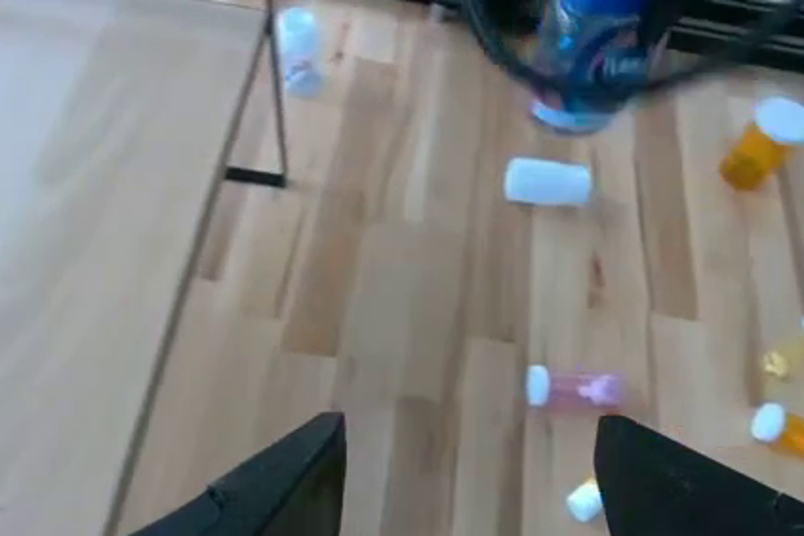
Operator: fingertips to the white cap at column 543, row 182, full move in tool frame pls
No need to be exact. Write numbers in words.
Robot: three inches right / zero inches up / sixteen inches forward
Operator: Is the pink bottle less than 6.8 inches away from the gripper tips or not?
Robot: no
